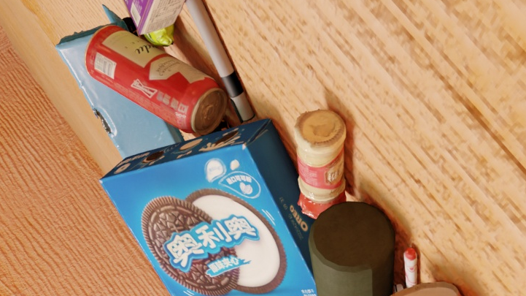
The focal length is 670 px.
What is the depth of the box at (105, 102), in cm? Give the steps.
Endpoints: (102, 5), (182, 141)
Physical size ≈ 21.3 cm
Size in the image = √((182 - 102)² + (141 - 5)²) = 158 px
Distance from the camera = focal length × physical size / size in the image = 670 × 21.3 / 158 = 90.3 cm
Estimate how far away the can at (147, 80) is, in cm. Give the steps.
Endpoints: (89, 41), (222, 119)
Physical size ≈ 17.4 cm
Size in the image = √((222 - 89)² + (119 - 41)²) = 154 px
Distance from the camera = focal length × physical size / size in the image = 670 × 17.4 / 154 = 75.7 cm
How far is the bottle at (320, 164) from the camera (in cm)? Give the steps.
Endpoints: (316, 109), (316, 217)
Physical size ≈ 9.0 cm
Size in the image = 217 - 109 = 108 px
Distance from the camera = focal length × physical size / size in the image = 670 × 9.0 / 108 = 55.8 cm
